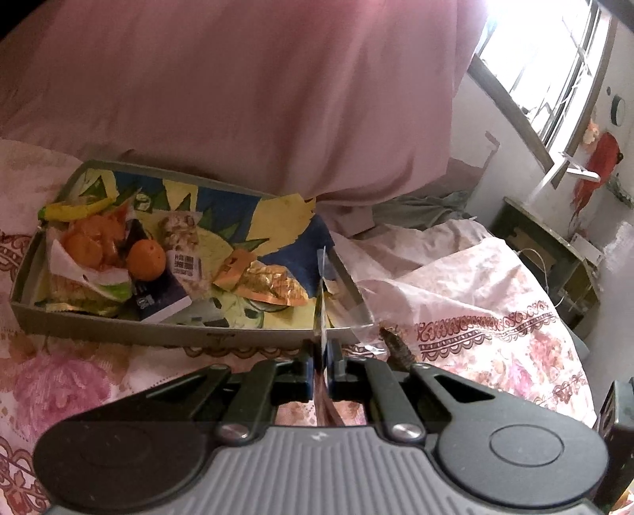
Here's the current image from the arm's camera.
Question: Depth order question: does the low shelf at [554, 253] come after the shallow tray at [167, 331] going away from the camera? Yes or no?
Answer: yes

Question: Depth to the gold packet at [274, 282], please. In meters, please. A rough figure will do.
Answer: approximately 0.33 meters

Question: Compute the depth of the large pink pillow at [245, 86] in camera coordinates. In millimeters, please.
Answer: approximately 438 millimeters

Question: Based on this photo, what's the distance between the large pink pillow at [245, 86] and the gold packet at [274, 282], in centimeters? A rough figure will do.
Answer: approximately 37 centimeters

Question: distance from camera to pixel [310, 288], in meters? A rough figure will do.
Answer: approximately 0.37 meters

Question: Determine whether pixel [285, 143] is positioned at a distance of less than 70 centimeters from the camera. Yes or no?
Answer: yes

